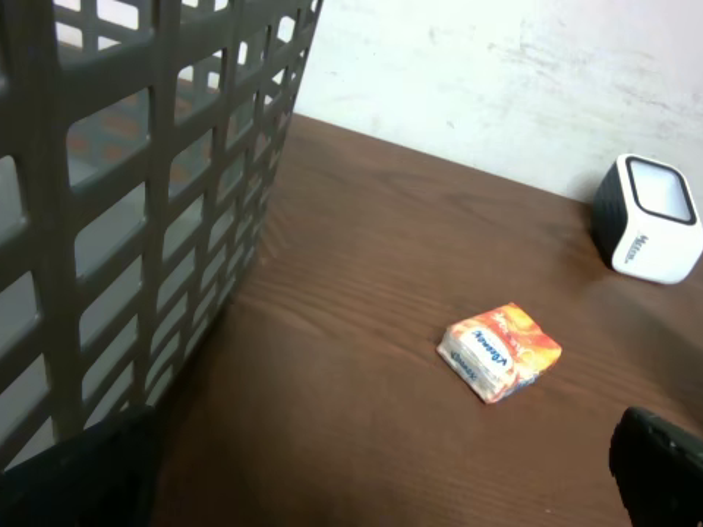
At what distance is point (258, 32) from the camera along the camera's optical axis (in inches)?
6.06

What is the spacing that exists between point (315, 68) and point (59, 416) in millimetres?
520

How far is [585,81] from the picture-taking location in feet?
1.69

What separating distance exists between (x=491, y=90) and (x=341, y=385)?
404 millimetres

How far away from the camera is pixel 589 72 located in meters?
0.51

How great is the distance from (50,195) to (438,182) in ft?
1.61

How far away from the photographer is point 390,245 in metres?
0.42

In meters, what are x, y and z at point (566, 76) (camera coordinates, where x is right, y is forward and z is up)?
(0.240, 0.515, 0.209)

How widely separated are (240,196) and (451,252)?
26.7 cm

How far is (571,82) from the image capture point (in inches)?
20.39

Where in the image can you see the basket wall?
(131, 220)

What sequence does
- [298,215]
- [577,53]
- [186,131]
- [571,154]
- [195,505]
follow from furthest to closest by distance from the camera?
[571,154]
[577,53]
[298,215]
[195,505]
[186,131]

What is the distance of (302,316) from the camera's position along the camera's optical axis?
332 millimetres

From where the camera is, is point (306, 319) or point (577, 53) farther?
point (577, 53)

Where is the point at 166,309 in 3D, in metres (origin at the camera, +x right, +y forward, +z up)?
(-0.063, 0.166, -0.016)

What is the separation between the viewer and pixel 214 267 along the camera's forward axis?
0.703 feet

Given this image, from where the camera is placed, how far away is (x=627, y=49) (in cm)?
48.8

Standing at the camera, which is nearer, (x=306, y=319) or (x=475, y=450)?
(x=475, y=450)
